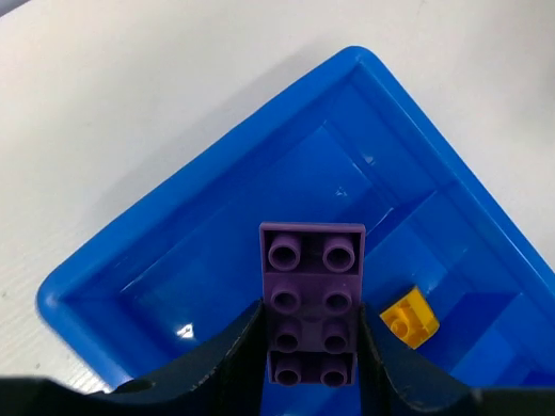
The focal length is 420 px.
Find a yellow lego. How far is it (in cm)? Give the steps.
Position in the image: (410, 319)
Edges: (398, 301), (427, 339)
Size in the image = √((427 - 398)² + (339 - 301)²) = 48 px
Physical size ≈ 3.2 cm
Distance = focal length × physical size / size in the image = 420 × 3.2 / 48 = 28.0 cm
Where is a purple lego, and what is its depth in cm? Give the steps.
Position in the image: (313, 261)
Edges: (264, 304), (358, 305)
Size in the image = √((358 - 264)² + (305 - 304)²) = 94 px
Physical size ≈ 3.2 cm
Distance = focal length × physical size / size in the image = 420 × 3.2 / 94 = 14.3 cm
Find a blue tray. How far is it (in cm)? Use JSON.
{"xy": [342, 148], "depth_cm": 29.1}
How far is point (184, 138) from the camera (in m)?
0.269
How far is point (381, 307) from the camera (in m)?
0.289
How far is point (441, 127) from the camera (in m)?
0.322
